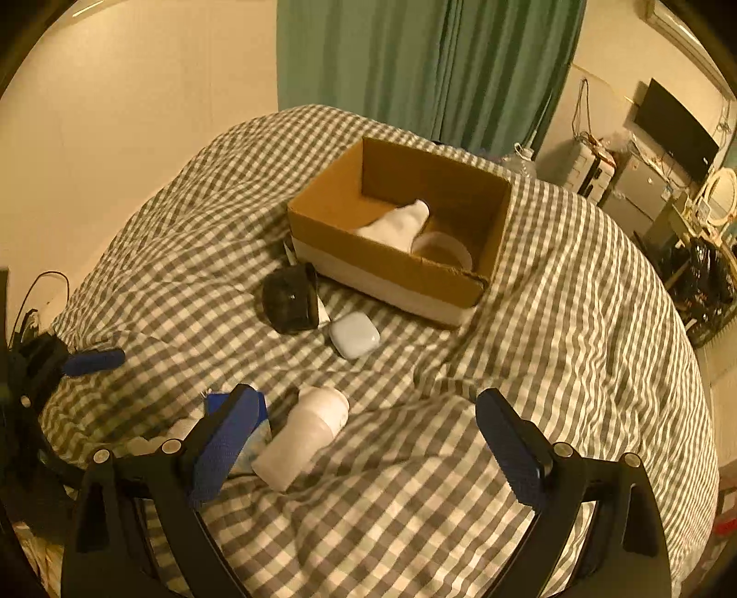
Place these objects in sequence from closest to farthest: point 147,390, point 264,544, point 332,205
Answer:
point 264,544
point 147,390
point 332,205

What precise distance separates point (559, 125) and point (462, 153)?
70.50 inches

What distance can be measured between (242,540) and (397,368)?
0.228 metres

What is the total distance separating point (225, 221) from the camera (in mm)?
328

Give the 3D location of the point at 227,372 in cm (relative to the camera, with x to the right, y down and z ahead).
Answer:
(-13.1, 6.0, 24.1)

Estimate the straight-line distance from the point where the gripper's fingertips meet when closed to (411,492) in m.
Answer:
0.093

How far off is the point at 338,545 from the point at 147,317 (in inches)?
9.74

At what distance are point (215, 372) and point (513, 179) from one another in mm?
535

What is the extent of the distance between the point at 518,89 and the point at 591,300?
2031 millimetres

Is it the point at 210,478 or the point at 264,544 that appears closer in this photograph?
the point at 210,478

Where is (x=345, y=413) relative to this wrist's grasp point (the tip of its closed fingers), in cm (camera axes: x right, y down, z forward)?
(-1.9, 5.4, 10.7)

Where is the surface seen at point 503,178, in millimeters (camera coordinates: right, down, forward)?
(180, -172, 317)

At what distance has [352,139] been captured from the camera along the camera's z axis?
1.478 feet

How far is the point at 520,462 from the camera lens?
0.069 m

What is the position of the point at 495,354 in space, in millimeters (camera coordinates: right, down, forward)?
(135, 47, 274)

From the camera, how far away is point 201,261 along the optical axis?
0.283 metres

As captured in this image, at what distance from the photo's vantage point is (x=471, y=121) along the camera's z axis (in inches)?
69.29

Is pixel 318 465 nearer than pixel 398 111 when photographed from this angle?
Yes

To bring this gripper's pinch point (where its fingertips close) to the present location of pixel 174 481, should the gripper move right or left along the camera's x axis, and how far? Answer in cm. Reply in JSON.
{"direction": "left", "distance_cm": 4.9}

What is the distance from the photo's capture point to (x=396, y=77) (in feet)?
3.860

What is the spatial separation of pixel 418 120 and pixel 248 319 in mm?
2144

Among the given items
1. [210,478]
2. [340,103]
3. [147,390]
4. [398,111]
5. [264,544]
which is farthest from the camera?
[398,111]

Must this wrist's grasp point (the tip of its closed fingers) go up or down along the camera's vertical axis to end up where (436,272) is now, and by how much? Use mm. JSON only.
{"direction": "up", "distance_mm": 70}

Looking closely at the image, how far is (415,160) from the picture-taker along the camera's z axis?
0.356 meters

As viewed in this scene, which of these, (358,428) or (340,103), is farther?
(340,103)

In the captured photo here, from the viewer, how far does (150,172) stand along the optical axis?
0.395 metres

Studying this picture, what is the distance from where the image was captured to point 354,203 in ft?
1.394
